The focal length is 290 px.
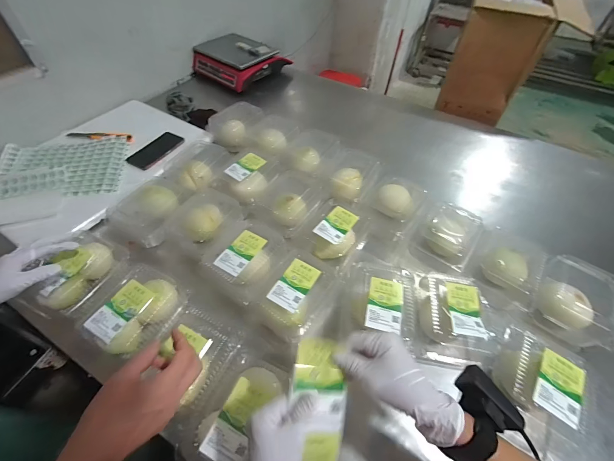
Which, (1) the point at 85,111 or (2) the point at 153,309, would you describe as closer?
(2) the point at 153,309

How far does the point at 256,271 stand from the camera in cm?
57.0

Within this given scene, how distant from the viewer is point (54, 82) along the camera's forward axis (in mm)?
846

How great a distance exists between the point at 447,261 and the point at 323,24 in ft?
6.292

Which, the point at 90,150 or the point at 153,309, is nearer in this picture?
the point at 153,309

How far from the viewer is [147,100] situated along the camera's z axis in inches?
43.73

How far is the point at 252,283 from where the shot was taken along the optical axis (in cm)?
56.8

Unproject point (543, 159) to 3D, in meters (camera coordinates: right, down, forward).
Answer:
(0.819, -0.245, 0.970)

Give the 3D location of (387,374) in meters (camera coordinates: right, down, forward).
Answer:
(0.087, 0.154, 0.306)

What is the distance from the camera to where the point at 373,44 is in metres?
2.000

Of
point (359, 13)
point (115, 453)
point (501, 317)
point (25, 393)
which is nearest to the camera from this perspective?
point (115, 453)

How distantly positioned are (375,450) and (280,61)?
1.404 m

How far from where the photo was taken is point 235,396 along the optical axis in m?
0.430

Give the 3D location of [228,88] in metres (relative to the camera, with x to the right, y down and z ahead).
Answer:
(-0.324, -0.587, 1.179)

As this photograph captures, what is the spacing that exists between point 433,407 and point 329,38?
232.4 cm

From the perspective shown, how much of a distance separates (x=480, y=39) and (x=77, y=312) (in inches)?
63.22

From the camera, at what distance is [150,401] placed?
29.6 cm

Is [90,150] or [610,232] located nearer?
[90,150]

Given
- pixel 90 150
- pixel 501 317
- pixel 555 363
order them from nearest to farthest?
pixel 555 363 → pixel 501 317 → pixel 90 150

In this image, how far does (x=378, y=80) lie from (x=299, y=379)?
2.544 m

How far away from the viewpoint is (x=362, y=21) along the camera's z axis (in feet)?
6.306

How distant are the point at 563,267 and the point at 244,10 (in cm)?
152.9

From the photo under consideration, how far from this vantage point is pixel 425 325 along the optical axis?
22.02 inches
